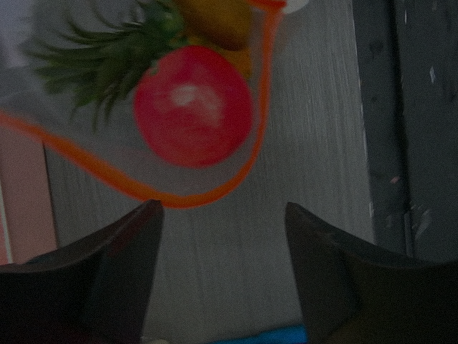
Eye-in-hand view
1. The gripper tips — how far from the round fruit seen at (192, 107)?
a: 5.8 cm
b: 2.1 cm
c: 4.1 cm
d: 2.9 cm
a
